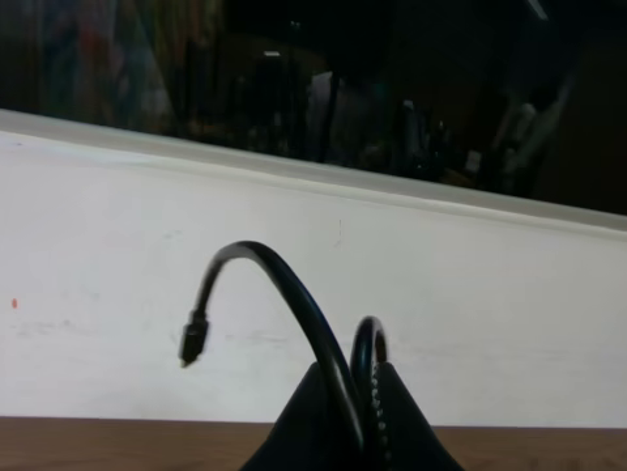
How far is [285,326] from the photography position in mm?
568

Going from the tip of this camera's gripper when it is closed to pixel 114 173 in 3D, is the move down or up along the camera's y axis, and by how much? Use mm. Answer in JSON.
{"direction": "up", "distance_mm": 101}

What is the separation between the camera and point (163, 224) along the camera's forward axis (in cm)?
50.4

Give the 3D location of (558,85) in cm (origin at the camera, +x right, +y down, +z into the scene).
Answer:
(37.3, -22.8, 61.1)

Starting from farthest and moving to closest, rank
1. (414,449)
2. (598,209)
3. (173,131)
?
1. (598,209)
2. (173,131)
3. (414,449)

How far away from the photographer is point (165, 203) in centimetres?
49.5

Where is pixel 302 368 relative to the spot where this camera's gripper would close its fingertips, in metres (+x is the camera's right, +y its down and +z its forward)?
(-0.022, 0.151, 0.501)

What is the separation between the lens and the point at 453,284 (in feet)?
1.884

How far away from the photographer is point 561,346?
25.15 inches

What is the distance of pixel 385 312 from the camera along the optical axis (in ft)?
1.894

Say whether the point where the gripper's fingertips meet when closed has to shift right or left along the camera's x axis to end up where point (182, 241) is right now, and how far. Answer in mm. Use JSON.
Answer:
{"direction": "left", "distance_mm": 160}

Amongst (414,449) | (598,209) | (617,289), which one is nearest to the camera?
(414,449)

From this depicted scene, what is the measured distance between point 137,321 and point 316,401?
52.2cm

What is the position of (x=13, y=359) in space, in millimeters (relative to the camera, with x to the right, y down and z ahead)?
(-362, 150, 547)

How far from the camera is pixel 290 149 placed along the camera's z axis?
604 millimetres

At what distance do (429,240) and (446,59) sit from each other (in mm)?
263

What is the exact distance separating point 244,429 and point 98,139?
420 mm

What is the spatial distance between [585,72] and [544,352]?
43.9cm

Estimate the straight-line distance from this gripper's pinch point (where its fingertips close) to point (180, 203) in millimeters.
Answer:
437

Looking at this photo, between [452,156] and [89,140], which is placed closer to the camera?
[89,140]

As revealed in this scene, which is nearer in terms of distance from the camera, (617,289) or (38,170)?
(38,170)

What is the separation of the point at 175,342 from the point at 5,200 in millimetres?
243

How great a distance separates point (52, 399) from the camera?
1.878 ft

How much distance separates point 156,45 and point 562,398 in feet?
2.659

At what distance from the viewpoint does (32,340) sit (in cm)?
54.0

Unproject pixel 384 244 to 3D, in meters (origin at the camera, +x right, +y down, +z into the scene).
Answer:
(0.093, 0.011, 0.541)

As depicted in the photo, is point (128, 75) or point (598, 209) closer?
point (128, 75)
